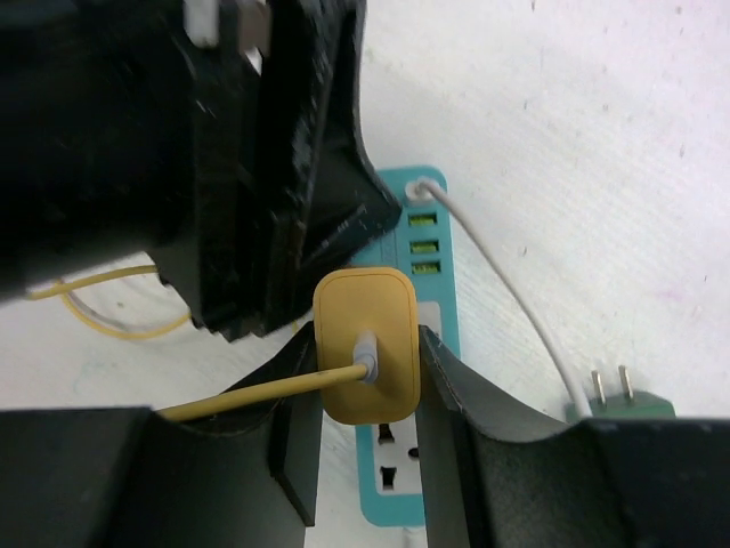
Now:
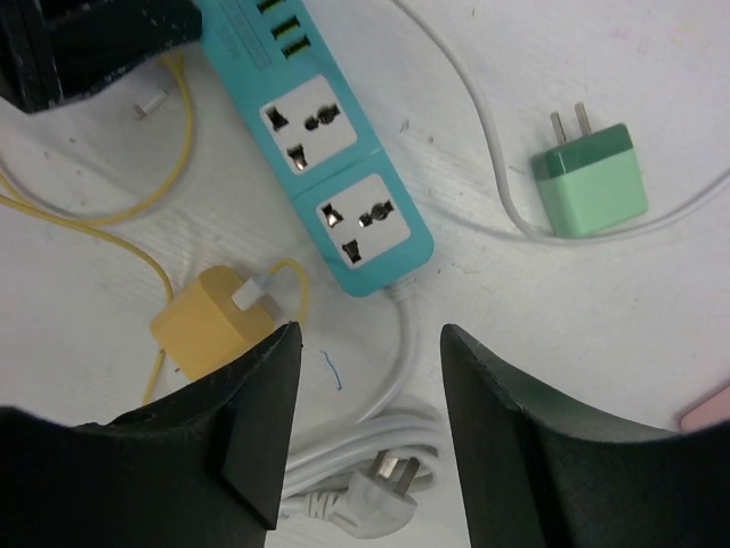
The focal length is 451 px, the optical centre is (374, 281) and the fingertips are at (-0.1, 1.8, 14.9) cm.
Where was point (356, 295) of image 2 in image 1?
[371, 521]
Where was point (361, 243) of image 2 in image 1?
[399, 476]
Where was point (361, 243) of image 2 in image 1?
[399, 476]
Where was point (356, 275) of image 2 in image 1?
[380, 502]
